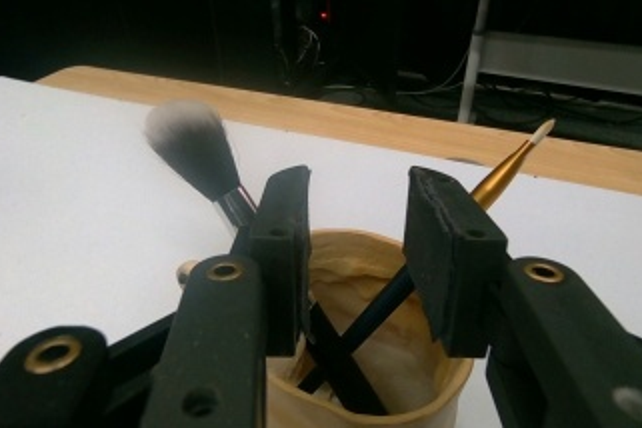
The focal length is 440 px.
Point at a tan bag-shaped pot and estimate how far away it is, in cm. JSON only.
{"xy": [417, 379], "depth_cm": 18.1}
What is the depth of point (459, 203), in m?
0.083
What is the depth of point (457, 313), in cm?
7.3
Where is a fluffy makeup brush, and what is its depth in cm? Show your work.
Position in the image: (185, 129)
Endpoints: (160, 106), (246, 192)
Span in the image = √((246 − 160)² + (192 − 106)²) = 122 px
True span ≈ 3.8 cm
Distance from the camera = focal length × true span / span in the image = 440 × 3.8 / 122 = 13.7 cm
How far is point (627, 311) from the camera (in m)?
0.218
